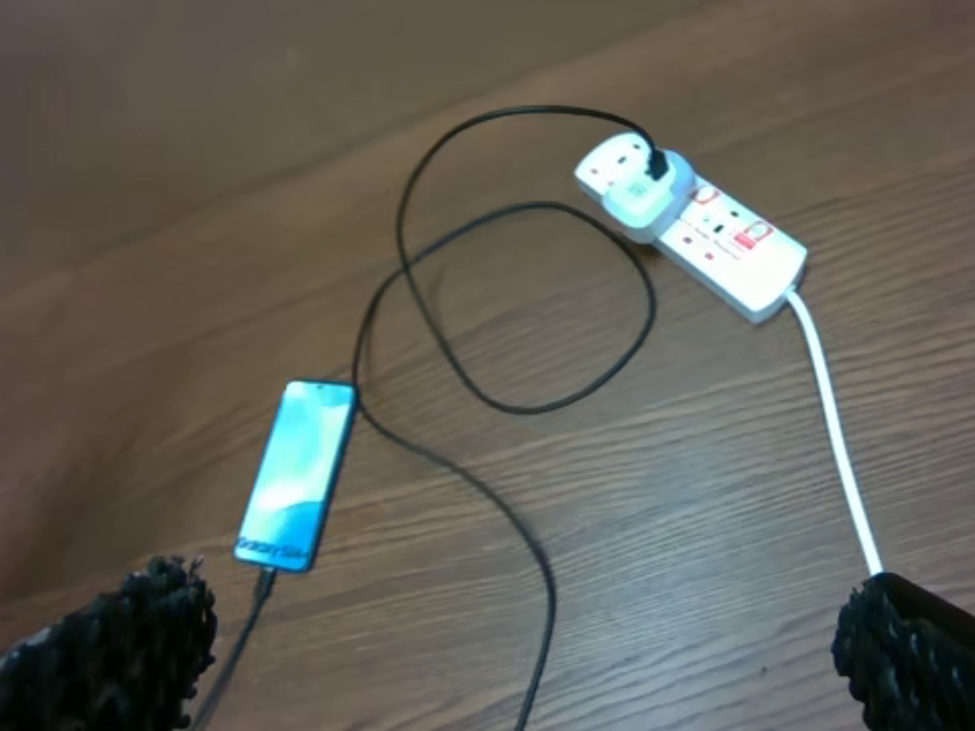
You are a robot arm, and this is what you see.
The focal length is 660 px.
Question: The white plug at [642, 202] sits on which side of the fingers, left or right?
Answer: Right

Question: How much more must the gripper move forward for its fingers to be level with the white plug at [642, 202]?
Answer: Roughly 429 millimeters

